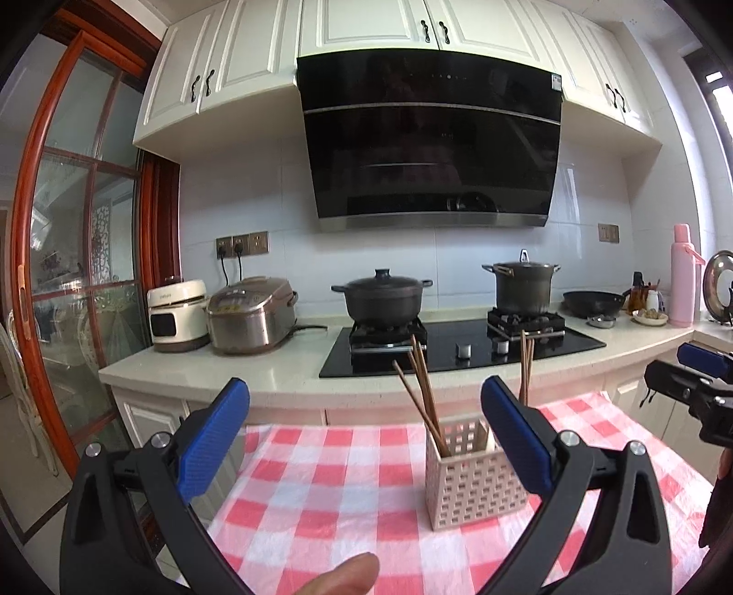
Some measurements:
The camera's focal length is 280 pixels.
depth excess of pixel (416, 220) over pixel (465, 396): 45.0 centimeters
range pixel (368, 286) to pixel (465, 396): 38.7 centimeters
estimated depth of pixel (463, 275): 109.9 centimeters
